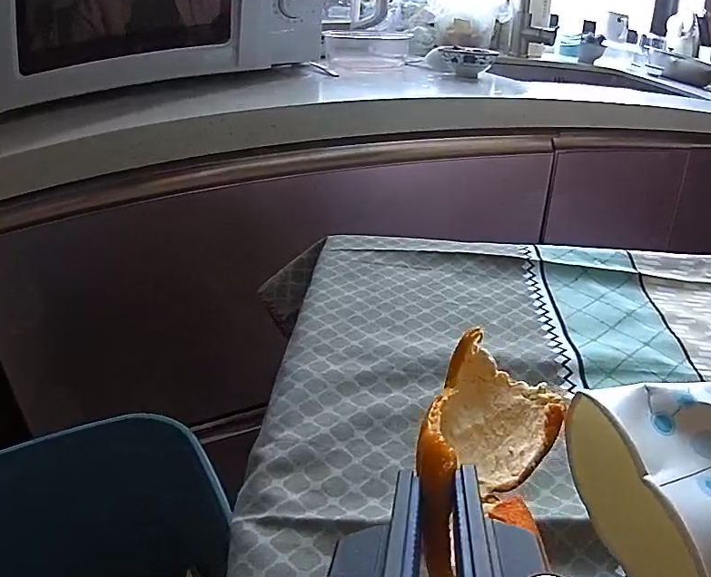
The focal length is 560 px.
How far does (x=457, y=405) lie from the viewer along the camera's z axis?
0.478 feet

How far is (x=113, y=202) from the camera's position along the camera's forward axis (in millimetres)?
504

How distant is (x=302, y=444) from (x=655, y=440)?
0.157m

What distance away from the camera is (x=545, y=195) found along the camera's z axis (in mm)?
737

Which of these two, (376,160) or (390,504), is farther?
(376,160)

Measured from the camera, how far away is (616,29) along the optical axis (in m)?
1.315

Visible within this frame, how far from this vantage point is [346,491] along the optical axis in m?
0.231

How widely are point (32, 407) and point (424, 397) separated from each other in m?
0.499

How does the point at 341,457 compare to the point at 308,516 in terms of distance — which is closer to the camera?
the point at 308,516

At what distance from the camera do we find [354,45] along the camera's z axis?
78.1 centimetres

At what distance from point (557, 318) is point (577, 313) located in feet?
0.059

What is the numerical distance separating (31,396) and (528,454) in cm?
59.1

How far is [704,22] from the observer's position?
1.426m

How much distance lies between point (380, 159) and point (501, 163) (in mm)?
174

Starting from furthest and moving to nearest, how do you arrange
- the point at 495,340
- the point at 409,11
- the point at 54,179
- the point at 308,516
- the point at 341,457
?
the point at 409,11 → the point at 54,179 → the point at 495,340 → the point at 341,457 → the point at 308,516

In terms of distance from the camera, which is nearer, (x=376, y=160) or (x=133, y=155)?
(x=133, y=155)

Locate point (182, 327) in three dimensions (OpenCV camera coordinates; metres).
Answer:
(-0.193, 0.039, 0.598)

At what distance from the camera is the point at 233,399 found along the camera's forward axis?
672mm

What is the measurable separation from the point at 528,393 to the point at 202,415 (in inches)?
22.71

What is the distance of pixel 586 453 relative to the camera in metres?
0.174

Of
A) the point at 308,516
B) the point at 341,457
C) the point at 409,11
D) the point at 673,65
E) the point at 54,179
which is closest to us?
the point at 308,516

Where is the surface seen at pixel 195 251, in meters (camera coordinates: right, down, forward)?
(-0.166, -0.040, 0.565)

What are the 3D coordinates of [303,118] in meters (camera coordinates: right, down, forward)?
(-0.055, -0.173, 0.552)
